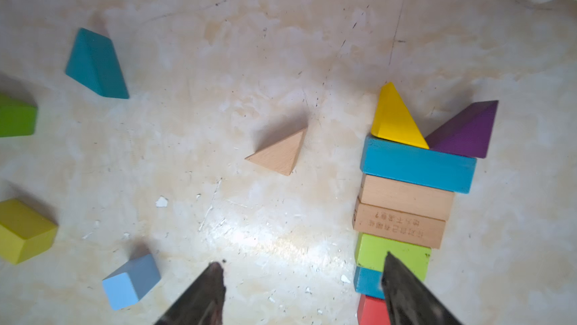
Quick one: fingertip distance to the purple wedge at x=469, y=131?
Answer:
16.1 cm away.
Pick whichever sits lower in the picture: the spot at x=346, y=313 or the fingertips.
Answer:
The spot at x=346, y=313 is lower in the picture.
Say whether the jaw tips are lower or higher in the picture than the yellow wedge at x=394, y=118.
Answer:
The jaw tips are lower in the picture.
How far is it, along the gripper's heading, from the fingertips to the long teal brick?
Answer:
I'd say 10.0 cm.
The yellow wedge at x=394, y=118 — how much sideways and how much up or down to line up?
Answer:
Shift it 6.9 cm to the right and 2.7 cm up.
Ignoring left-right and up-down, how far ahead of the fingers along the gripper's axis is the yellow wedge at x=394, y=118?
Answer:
That'd be 10.4 cm.
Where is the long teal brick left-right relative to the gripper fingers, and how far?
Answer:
Best guess: 9.4 cm to the right.
